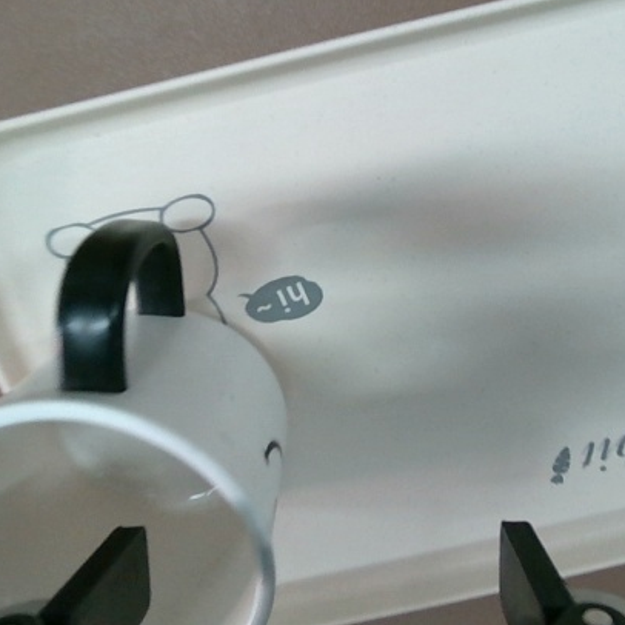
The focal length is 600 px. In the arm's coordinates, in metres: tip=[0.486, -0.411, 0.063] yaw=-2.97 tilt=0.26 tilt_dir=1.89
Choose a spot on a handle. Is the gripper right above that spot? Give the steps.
Handle: at (125, 251)
Spot straight below the gripper: (330, 413)
Offset right in the picture: about -0.047 m
Offset up in the picture: about 0.079 m
Picture right, in the arm's axes = (cos(yaw), sin(yaw)) = (cos(-2.97), sin(-2.97)) = (-0.985, -0.171)
Picture up, in the arm's axes = (-sin(yaw), cos(yaw)) = (0.171, -0.985)
Move = offset right * picture right + offset up * picture up = -0.047 * (-0.985, -0.171) + 0.079 * (0.171, -0.985) = (0.060, -0.070) m
Goal = tip + move = (0.486, -0.411) + (0.060, -0.070) = (0.546, -0.481) m
Length of the move = sqrt(0.060^2 + (-0.070)^2) = 0.092 m
Lined up (within 0.02 m)? 0.092 >= 0.02, so no
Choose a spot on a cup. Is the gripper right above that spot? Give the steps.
Cup: at (150, 427)
Spot straight below the gripper: (330, 413)
Offset right in the picture: about -0.038 m
Offset up in the picture: about 0.044 m (measured parallel to the ground, though from here the point appears below the landing spot)
Picture right, in the arm's axes = (cos(yaw), sin(yaw)) = (cos(-2.97), sin(-2.97)) = (-0.985, -0.171)
Picture up, in the arm's axes = (-sin(yaw), cos(yaw)) = (0.171, -0.985)
Move = offset right * picture right + offset up * picture up = -0.038 * (-0.985, -0.171) + 0.044 * (0.171, -0.985) = (0.045, -0.037) m
Goal = tip + move = (0.486, -0.411) + (0.045, -0.037) = (0.531, -0.448) m
Length of the move = sqrt(0.045^2 + (-0.037)^2) = 0.058 m
Lined up (within 0.02 m)? 0.058 >= 0.02, so no
